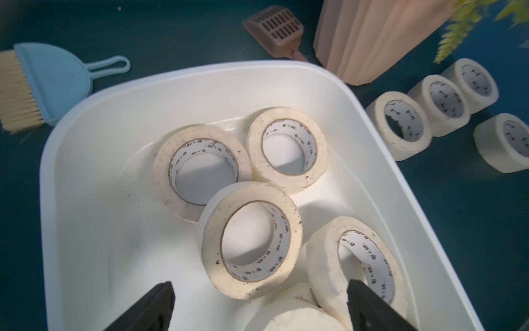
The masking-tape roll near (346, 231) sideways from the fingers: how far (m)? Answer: Roughly 0.102 metres to the right for the masking-tape roll near (346, 231).
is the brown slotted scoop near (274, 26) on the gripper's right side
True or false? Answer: true
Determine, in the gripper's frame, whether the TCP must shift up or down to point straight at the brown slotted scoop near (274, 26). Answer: For pointing at the brown slotted scoop near (274, 26), the required vertical shift in the gripper's own frame is up.
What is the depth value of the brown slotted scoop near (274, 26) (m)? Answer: The depth is 0.322 metres.
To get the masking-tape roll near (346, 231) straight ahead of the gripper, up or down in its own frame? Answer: In the gripper's frame, pointing straight at the masking-tape roll near (346, 231) requires the gripper to move down.
